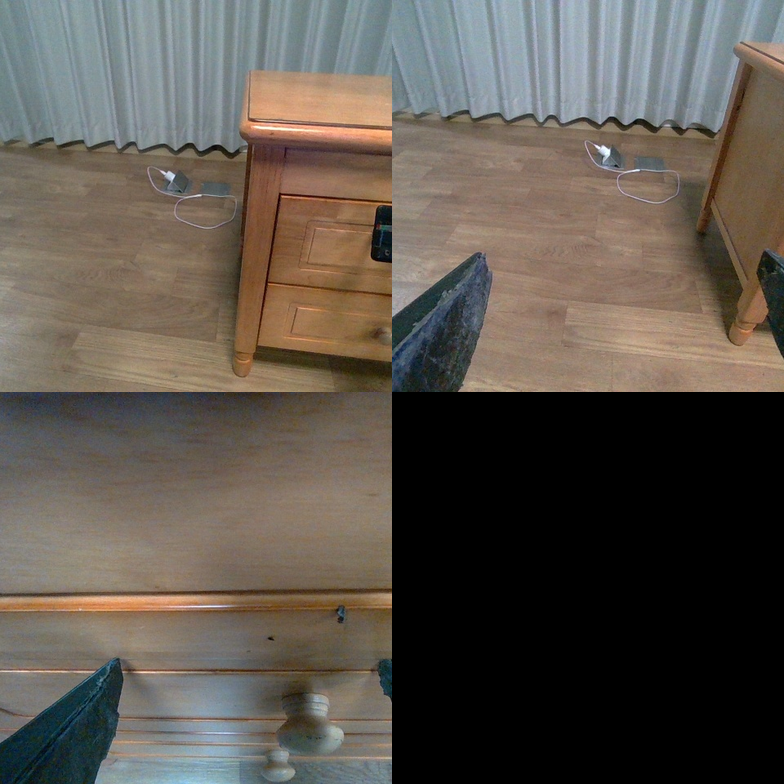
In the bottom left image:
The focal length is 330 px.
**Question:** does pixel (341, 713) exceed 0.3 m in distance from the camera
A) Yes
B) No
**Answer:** B

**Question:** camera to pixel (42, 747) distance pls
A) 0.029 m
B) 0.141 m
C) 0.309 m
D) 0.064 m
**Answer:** D

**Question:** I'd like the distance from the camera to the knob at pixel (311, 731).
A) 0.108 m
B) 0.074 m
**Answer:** A

